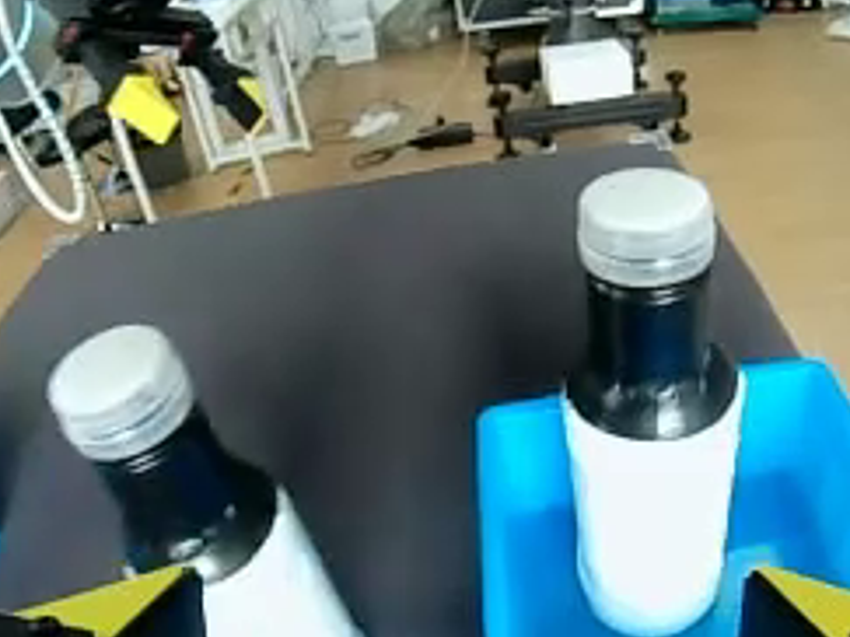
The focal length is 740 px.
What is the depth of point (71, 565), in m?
0.372
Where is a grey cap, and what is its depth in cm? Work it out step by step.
Pixel: (641, 218)
Edge pixels: (578, 227), (715, 227)
Size in the image = 715 - 578 = 137 px
Physical size ≈ 3.9 cm
Distance from the camera = focal length * physical size / size in the image = 740 * 3.9 / 137 = 21.1 cm
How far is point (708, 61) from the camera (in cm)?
311.9
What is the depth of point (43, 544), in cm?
38.3
